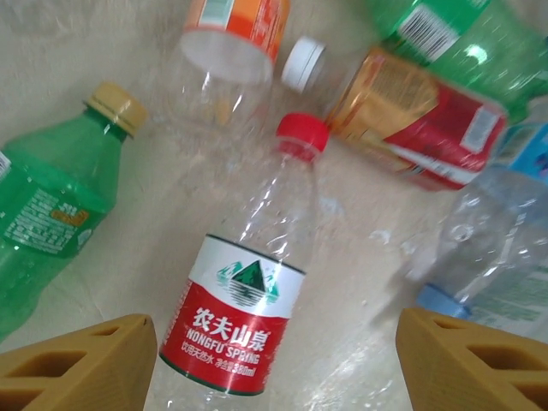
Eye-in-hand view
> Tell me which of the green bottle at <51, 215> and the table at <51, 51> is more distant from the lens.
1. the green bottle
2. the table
2. the table
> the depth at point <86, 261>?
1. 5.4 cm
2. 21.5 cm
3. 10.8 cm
2. 21.5 cm
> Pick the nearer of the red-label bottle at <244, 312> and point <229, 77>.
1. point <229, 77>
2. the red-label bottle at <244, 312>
2. the red-label bottle at <244, 312>
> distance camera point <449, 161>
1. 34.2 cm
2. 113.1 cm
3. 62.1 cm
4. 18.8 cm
4. 18.8 cm
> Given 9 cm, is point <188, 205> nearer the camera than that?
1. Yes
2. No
2. No
